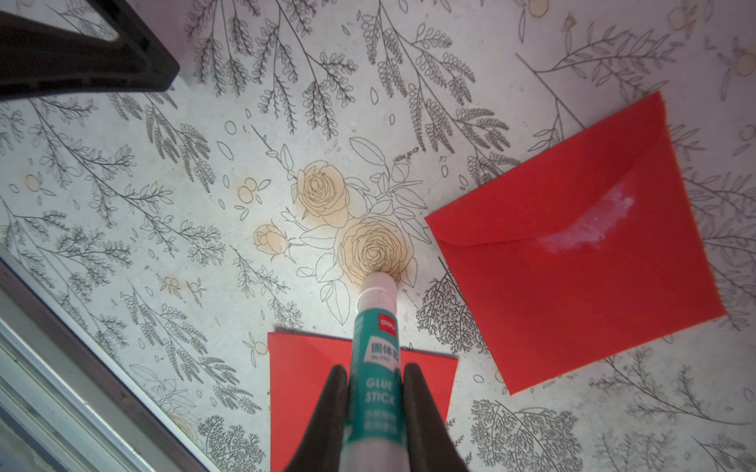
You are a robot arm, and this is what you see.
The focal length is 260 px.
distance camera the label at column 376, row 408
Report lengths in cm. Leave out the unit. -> 7.0
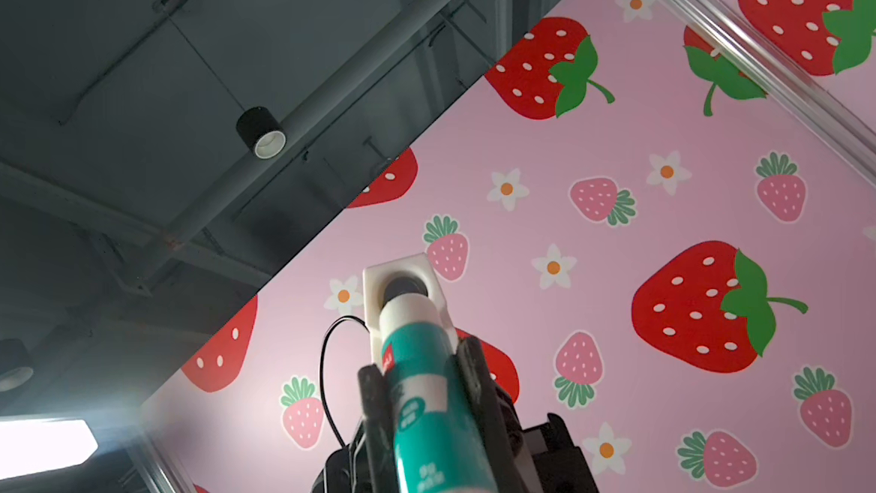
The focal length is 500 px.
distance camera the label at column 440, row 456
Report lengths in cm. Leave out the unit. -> 9.9
